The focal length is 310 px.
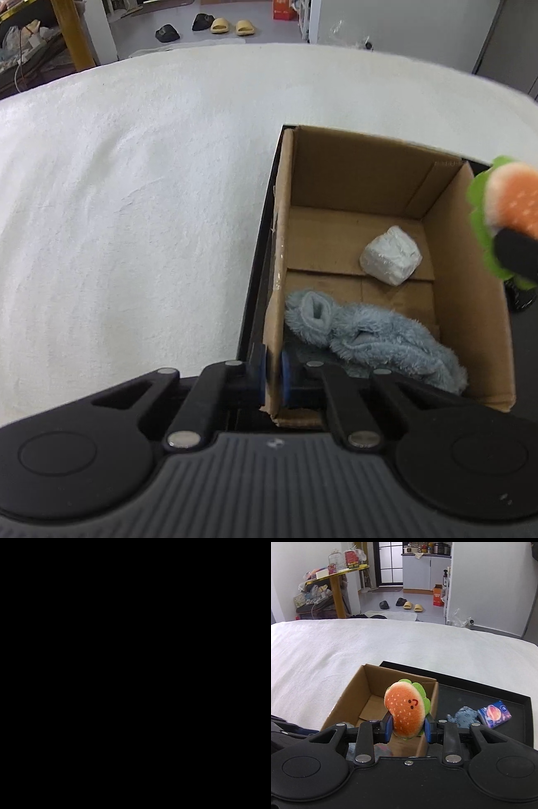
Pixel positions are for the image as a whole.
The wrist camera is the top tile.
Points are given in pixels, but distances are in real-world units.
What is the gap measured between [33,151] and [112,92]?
0.172 m

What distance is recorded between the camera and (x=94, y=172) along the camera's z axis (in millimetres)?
341

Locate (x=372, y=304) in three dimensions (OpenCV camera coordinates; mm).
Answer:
(87, 29, 246)

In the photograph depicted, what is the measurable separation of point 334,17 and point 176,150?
4.213 feet

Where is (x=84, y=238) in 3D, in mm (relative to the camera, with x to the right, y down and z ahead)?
(-203, -35, 295)

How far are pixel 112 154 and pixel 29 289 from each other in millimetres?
203

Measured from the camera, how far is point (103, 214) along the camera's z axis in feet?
1.009

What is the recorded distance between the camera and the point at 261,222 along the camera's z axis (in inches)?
11.34

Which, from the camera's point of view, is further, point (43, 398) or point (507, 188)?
point (43, 398)

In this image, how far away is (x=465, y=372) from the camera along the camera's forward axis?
160 millimetres

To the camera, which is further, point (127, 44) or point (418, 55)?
point (127, 44)

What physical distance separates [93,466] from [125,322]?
22.5 centimetres

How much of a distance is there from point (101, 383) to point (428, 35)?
1770mm

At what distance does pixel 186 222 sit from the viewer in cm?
29.8

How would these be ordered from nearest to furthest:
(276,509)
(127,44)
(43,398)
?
1. (276,509)
2. (43,398)
3. (127,44)

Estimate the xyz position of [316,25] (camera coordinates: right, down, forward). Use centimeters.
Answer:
(22.0, -115.8, 111.3)

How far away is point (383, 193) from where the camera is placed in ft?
0.837

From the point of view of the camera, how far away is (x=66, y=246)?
0.291 m

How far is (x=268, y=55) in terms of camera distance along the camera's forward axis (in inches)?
17.94

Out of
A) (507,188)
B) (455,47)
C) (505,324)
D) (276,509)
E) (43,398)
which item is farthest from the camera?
(455,47)

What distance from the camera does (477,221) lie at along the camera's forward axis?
4.99 inches

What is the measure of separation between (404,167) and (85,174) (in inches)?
14.59

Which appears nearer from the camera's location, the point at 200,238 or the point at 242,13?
the point at 200,238
